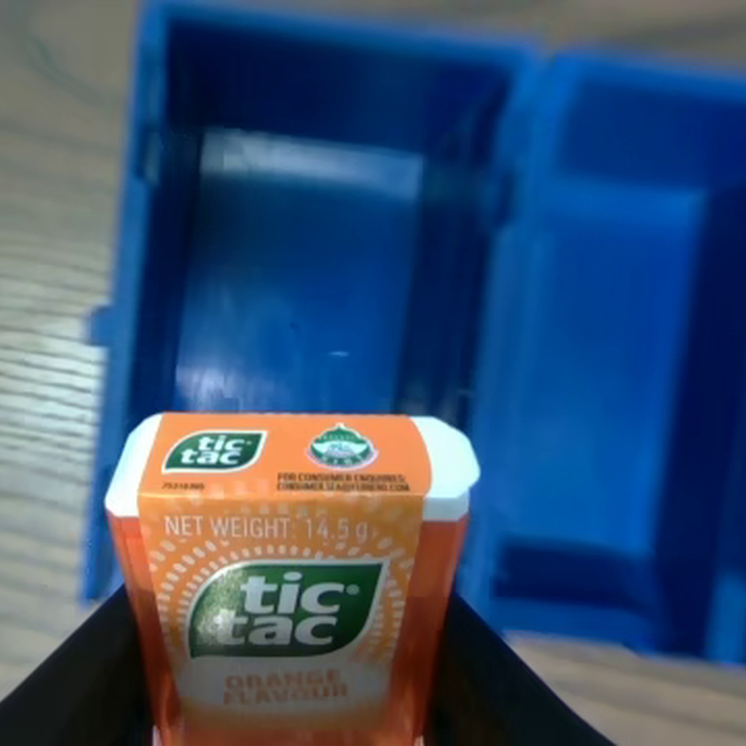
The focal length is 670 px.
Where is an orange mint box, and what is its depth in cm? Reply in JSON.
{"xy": [287, 514], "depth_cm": 6.7}
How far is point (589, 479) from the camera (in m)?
0.245
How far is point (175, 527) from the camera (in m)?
0.068
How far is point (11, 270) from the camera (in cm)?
24.3
